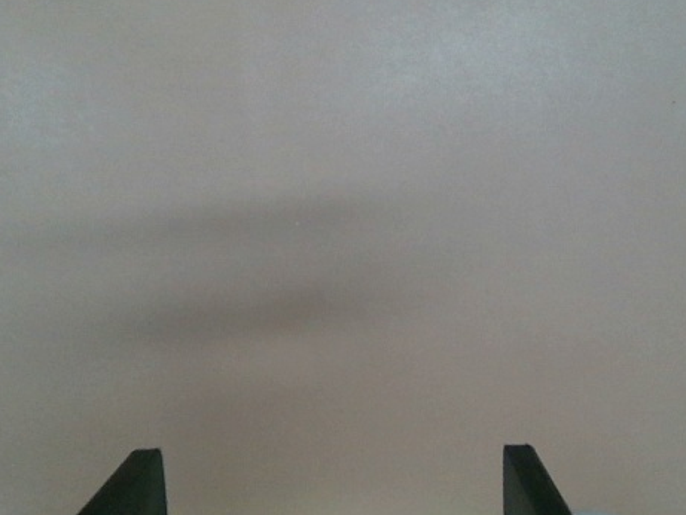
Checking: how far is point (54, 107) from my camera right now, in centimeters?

It's roughly 62.3 centimeters from the lens.

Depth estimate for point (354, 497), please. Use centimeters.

Approximately 70.8 centimeters.

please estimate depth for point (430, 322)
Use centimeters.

It's about 64.7 centimeters away.

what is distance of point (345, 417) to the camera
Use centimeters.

Roughly 68.3 centimeters from the viewpoint.

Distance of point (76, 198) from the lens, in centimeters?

Point (76, 198) sits about 64.5 centimeters away.

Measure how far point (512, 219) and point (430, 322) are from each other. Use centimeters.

It comes to 14.6 centimeters.

